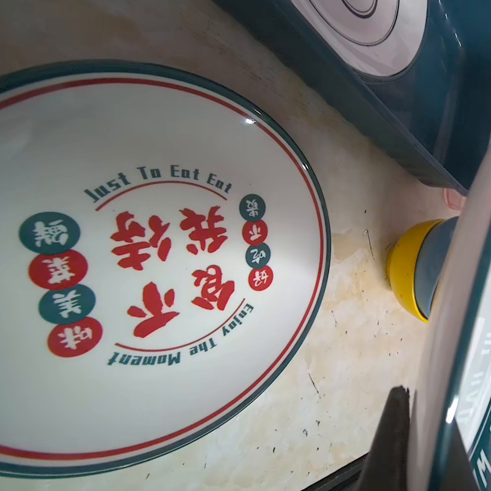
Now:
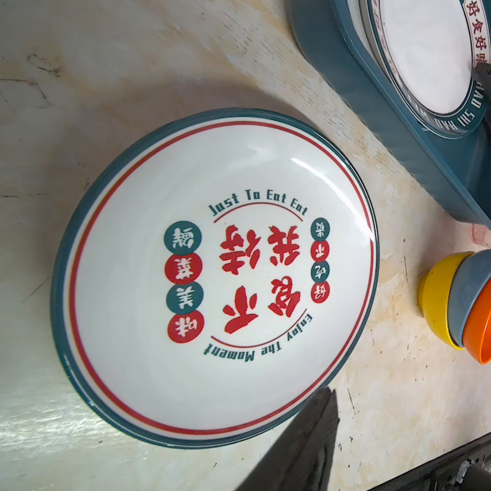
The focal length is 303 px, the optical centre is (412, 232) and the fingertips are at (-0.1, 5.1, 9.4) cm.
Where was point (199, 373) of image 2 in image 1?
[105, 387]
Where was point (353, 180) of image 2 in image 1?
[286, 146]
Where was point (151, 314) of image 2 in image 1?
[20, 329]
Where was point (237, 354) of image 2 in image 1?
[157, 359]
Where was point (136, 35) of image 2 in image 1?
out of view
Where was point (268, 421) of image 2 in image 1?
[207, 424]
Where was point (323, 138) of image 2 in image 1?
[238, 97]
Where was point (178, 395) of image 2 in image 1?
[78, 416]
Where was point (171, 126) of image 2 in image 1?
out of view
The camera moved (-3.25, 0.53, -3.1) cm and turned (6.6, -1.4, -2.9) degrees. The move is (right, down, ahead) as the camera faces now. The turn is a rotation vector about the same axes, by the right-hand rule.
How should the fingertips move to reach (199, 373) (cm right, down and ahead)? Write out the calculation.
Same point in image 1: (105, 387)
Lens distortion: small
Without the rotation = (105, 387) rotated by (-6.6, 1.4, 2.9) degrees = (92, 413)
Shift in x = 92 - 199 = -107 px
Pixels from centre = 92 - 412 = -320 px
Depth = (focal length * move right - pixels from centre * move ahead) / shift = (303 * (-3.25) - (-320) * (-3.1)) / (-107) = (-984.75 - 992) / (-107) = -1976.75 / (-107) = 18.5 cm
Right of the camera ≈ -13.0 cm
Down from the camera ≈ 8.1 cm
From the fingertips = (right, down, depth) - fingertips = (-13.0, 8.1, 18.5) - (-0.1, 5.1, 9.4) = (-12.9, 3.0, 9.1) cm
Between the fingers? no
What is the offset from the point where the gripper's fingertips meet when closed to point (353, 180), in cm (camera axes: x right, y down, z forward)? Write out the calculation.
Same point in image 1: (286, 146)
Lens distortion: small
Without the rotation = (286, 146) rotated by (-6.6, 1.4, 2.9) degrees = (301, 177)
Shift in x = 301 - 353 = -52 px
Pixels from centre = 301 - 412 = -111 px
Depth = (focal length * move right - pixels from centre * move ahead) / shift = (303 * (-3.25) - (-111) * (-3.1)) / (-52) = (-984.75 - 344.1) / (-52) = -1328.85 / (-52) = 25.6 cm
Right of the camera ≈ -5.0 cm
Down from the camera ≈ -4.2 cm
From the fingertips = (right, down, depth) - fingertips = (-5.0, -4.2, 25.6) - (-0.1, 5.1, 9.4) = (-4.9, -9.3, 16.2) cm
Between the fingers? no
